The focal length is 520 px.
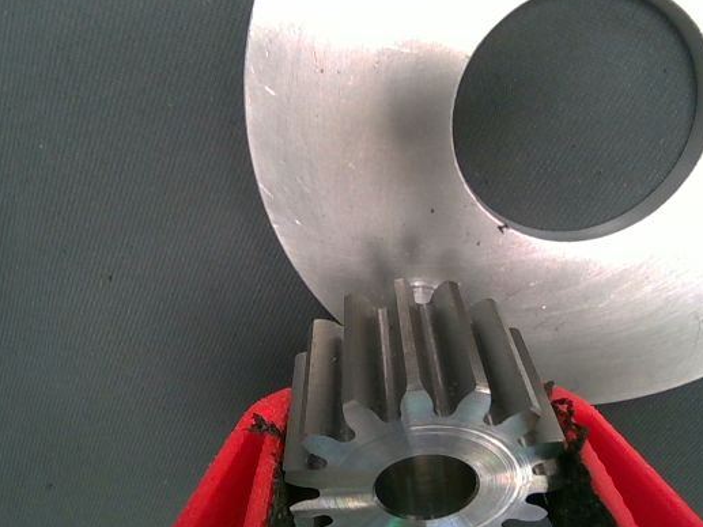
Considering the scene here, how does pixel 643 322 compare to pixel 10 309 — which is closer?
pixel 643 322

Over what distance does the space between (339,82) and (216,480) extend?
75 millimetres

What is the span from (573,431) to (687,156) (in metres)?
0.07

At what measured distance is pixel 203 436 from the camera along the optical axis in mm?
153

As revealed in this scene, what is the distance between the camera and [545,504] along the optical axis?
0.08 meters

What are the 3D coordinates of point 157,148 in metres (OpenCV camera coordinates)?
(-0.045, -0.027, 0.122)

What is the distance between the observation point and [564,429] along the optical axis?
0.259 ft

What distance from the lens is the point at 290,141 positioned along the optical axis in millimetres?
111

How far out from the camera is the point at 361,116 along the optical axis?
0.11 metres

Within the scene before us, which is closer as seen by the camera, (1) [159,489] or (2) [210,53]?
(2) [210,53]

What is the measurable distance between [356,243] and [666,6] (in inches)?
3.00

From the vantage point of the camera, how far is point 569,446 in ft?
0.26

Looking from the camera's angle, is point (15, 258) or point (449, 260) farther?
point (15, 258)

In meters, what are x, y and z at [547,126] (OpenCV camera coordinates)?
(0.042, -0.029, 0.109)

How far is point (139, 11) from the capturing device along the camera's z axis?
11.1 centimetres

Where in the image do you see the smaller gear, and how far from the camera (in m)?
(422, 452), 0.075 m

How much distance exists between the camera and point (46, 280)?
0.455ft

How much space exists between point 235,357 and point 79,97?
0.07 meters
